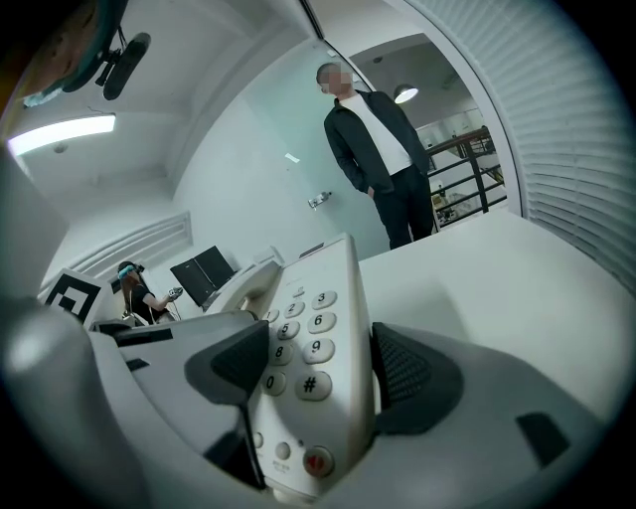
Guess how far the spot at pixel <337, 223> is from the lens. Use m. Approximately 1.32 m.
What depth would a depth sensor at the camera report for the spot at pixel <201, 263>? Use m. That's 1.47 m.
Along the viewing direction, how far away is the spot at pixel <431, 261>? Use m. About 0.26 m from the camera.
